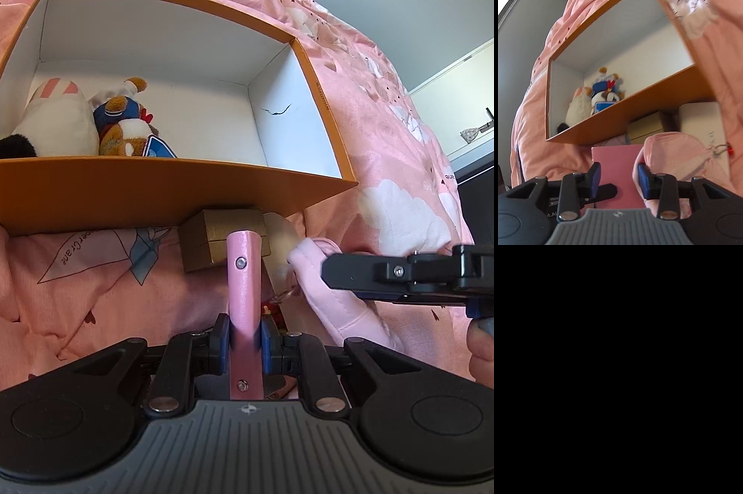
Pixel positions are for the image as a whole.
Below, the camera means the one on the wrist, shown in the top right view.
### How far back from the lens is the surface at 559,237? Give it in m. A rough figure will do. Leave out the unit.
0.04

### How far back from the lens is the surface at 631,33? Give it in m. A rough figure will do. Leave out the unit.
0.35

### How far back from the lens is the surface at 673,42? Give it in m. A rough figure will do. Leave out the unit.
0.29

